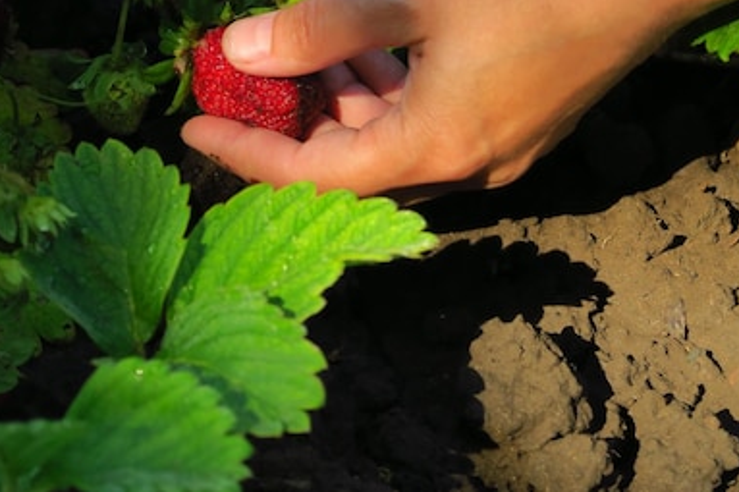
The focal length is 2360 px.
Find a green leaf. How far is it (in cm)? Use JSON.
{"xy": [294, 244], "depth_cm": 61.3}
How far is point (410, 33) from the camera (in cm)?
68.1
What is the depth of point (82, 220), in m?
0.62
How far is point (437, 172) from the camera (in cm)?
70.0
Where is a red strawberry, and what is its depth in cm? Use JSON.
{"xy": [253, 93], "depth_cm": 69.9}
